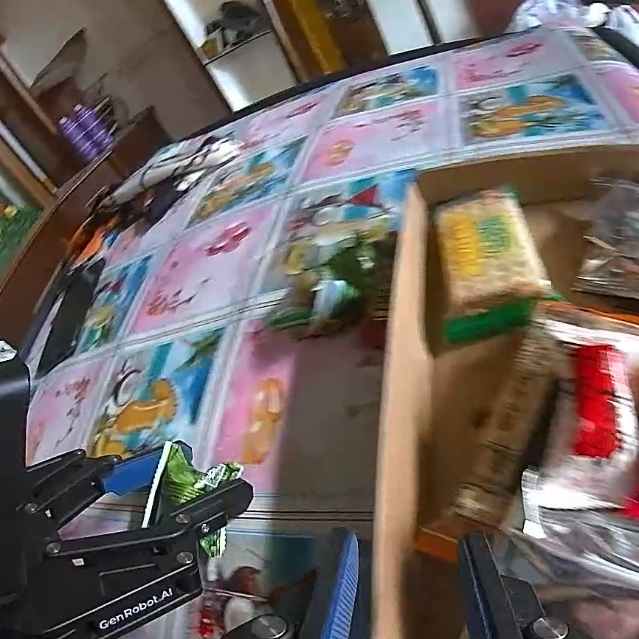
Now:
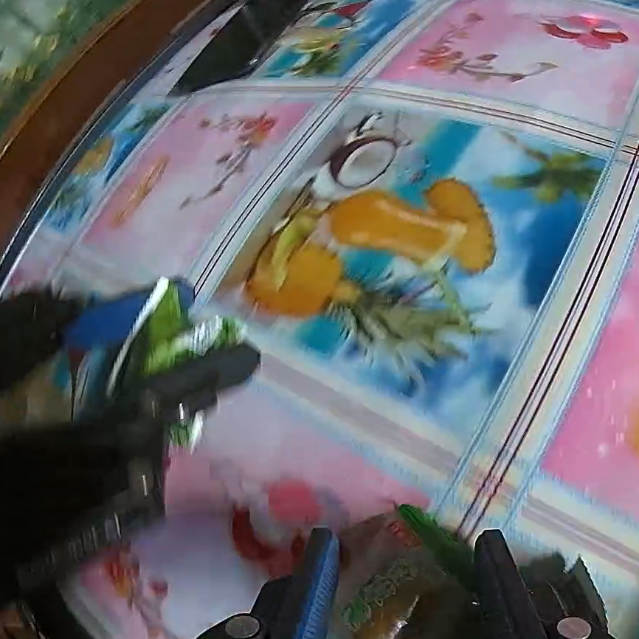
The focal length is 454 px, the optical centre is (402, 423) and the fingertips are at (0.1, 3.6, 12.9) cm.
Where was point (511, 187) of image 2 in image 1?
[184, 368]
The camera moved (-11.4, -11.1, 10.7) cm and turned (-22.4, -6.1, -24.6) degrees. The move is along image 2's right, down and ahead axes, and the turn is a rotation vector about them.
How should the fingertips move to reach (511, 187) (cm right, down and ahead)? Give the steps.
Match in image 1: (184, 368)
Lens distortion: too large to triangulate
Estimated depth ≈ 15.4 cm
Right of the camera ≈ 4.2 cm
Down from the camera ≈ -9.0 cm
Offset = (right, down, depth) - fingertips = (4.2, -9.0, 15.4) - (0.1, 3.6, 12.9) = (4.1, -12.6, 2.5) cm
If I closed now, would that point be between the fingertips? no
